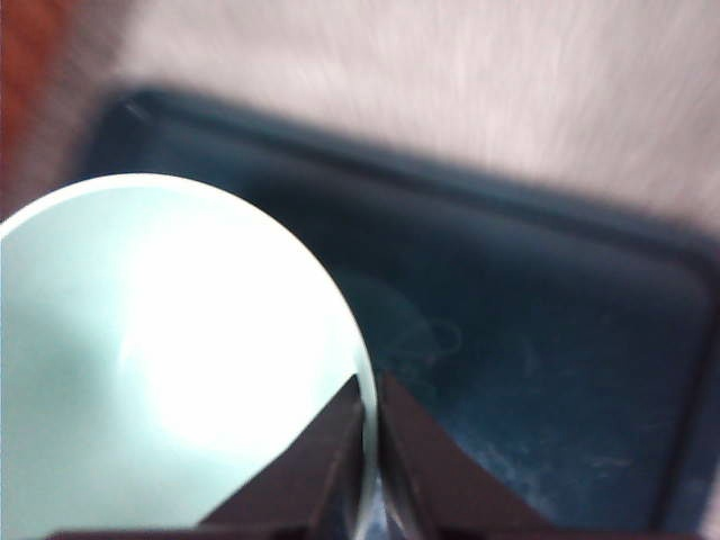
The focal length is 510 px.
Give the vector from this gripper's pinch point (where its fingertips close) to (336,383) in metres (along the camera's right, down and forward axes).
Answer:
(-0.011, 0.005, 0.030)

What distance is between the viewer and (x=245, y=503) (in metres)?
0.072

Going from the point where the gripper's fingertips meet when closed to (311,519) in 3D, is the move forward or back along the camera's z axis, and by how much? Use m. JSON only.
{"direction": "back", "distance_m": 0.055}

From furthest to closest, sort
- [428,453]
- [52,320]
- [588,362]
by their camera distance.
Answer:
[588,362] → [52,320] → [428,453]

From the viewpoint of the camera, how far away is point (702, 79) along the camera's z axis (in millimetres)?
179

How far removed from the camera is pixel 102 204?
12.9 centimetres

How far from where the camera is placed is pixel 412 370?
7.26 inches

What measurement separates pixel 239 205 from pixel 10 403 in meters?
0.095

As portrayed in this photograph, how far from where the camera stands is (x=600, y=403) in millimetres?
170

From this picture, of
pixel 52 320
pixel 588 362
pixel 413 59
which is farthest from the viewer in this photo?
pixel 413 59

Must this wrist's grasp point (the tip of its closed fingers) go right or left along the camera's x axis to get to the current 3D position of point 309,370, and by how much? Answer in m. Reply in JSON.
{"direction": "left", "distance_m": 0.020}

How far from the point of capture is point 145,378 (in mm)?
169

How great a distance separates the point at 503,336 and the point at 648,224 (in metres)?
0.061

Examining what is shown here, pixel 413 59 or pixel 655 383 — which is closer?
pixel 655 383

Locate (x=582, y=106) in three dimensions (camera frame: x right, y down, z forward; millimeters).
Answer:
(78, -59, 187)

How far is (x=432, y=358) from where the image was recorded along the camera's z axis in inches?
7.23

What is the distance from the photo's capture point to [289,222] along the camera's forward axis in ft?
0.664

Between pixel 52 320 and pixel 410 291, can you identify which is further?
pixel 410 291

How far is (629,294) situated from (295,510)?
0.473 feet

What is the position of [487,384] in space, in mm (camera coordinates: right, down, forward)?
(42, 41, 178)

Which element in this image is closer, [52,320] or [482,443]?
[52,320]

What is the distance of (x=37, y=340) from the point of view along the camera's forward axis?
0.492 ft

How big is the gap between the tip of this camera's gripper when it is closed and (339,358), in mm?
29

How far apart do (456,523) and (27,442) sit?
13.8cm

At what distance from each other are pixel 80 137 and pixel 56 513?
0.517ft

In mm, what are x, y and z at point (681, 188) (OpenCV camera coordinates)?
(108, -28, 176)

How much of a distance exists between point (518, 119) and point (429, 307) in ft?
0.256
